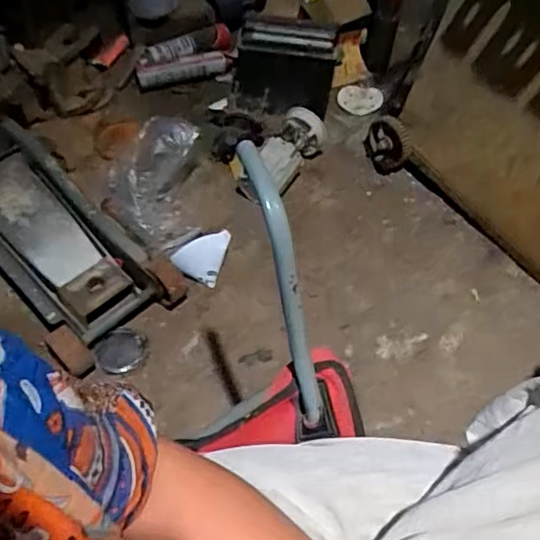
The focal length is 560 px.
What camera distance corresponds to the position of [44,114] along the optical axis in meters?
1.35

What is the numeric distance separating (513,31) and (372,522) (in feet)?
2.84

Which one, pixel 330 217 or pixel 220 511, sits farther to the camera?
pixel 330 217

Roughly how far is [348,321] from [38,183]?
26.47 inches

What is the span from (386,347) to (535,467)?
0.71 m

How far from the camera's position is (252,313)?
110.0 centimetres

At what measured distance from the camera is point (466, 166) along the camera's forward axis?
1.19m

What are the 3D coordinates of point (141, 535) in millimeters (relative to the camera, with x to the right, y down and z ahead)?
(-79, 164, 348)

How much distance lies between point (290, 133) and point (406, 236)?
0.36 metres

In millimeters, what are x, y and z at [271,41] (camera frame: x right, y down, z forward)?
(3, -545, 1333)

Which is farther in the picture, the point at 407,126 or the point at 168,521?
the point at 407,126

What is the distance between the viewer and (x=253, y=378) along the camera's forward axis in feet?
3.36

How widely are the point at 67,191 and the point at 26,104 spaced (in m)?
0.41

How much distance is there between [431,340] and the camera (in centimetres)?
109.3

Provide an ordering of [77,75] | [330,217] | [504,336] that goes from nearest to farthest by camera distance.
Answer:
1. [504,336]
2. [330,217]
3. [77,75]

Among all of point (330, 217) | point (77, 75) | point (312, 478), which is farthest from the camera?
point (77, 75)

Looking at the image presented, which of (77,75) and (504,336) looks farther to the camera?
(77,75)

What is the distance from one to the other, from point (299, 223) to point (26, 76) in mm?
741

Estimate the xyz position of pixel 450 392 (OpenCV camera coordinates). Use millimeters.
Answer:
(331, 225, 1050)

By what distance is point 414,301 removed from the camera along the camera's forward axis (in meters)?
1.14

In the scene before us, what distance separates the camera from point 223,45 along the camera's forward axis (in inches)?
58.51

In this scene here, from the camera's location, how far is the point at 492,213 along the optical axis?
118.0 centimetres

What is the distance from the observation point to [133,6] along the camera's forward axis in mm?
1464
